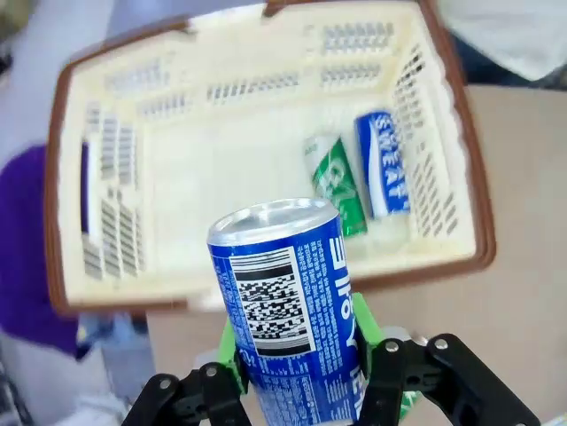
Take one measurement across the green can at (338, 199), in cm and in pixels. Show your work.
True size: about 13.0 cm
Edge pixels: (319, 134), (349, 236)
Size in the image = sqrt((349 - 319)^2 + (236 - 134)^2) = 106 px
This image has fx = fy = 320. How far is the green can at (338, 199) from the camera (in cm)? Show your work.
Distance = focal length * true size / size in the image = 320 * 13.0 / 106 = 39.2 cm
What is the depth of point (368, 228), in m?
0.414
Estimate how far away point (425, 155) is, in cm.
31.5
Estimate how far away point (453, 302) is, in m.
0.397
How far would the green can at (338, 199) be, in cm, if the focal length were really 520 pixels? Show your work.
Distance = focal length * true size / size in the image = 520 * 13.0 / 106 = 63.8 cm
